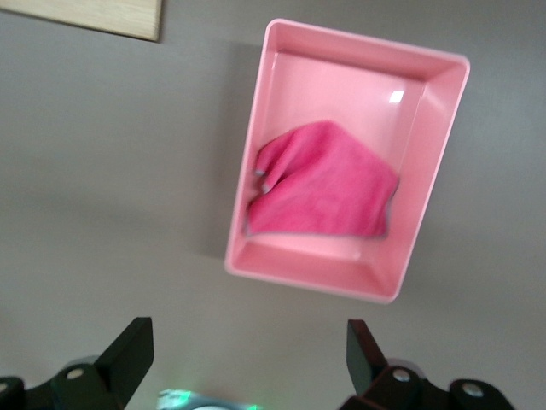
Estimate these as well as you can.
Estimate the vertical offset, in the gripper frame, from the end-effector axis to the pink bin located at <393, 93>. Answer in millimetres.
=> up: 186 millimetres
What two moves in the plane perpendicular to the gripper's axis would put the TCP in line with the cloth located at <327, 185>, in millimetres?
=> right: 93 millimetres, up: 51 millimetres
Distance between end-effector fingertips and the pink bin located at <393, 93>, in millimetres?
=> 427 millimetres
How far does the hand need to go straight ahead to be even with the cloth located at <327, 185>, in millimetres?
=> 348 millimetres
